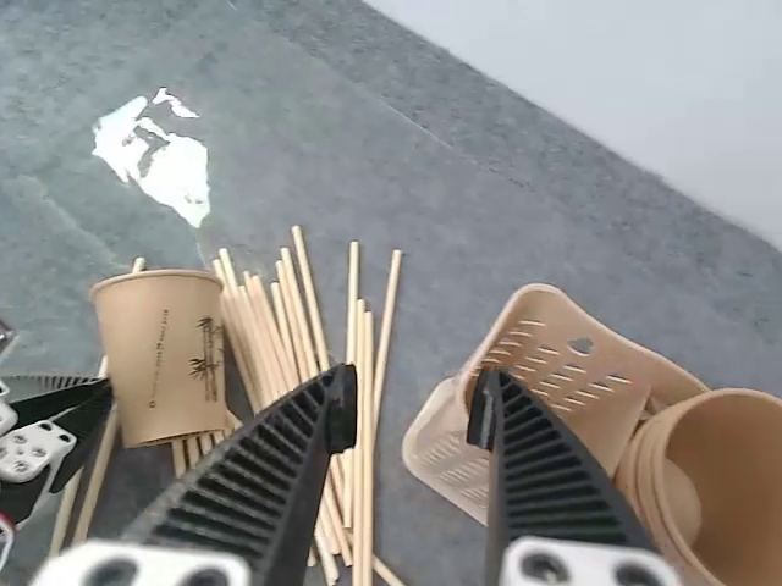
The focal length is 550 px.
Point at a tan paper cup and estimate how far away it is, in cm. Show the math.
Location: (159, 316)
Edges: (152, 271), (184, 433)
Apparent size = √((184 - 152)² + (433 - 271)²) = 165 px
Physical size ≈ 9.1 cm
Distance = focal length × physical size / apparent size = 550 × 9.1 / 165 = 30.3 cm
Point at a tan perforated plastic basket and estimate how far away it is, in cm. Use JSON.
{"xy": [599, 379], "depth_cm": 28.3}
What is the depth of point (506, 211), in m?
0.446
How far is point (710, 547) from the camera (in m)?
0.277
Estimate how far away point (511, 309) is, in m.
0.259
